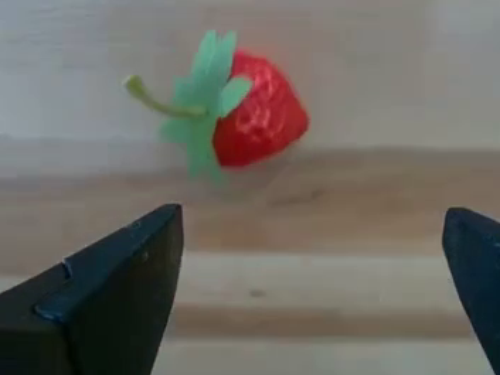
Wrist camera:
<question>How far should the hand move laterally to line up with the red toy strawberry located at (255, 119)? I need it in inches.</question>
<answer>left: 0.5 in</answer>
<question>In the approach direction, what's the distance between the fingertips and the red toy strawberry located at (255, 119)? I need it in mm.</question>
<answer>11 mm</answer>
